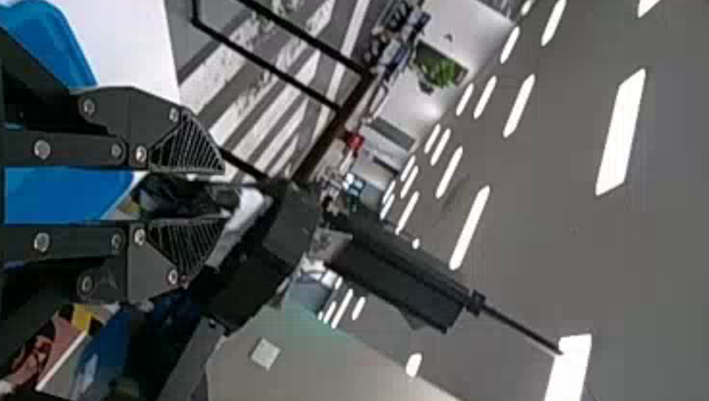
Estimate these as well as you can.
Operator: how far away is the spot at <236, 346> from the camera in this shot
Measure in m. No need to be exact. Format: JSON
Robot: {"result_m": 2.45}
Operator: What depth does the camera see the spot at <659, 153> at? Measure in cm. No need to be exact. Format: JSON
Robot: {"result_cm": 281}
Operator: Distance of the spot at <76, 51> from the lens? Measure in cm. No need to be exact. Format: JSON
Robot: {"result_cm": 36}
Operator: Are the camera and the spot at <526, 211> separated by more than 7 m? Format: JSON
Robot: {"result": false}
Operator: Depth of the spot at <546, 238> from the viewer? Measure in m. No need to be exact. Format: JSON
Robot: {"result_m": 3.62}
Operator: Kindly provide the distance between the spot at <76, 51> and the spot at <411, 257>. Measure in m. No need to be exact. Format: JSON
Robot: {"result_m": 1.80}
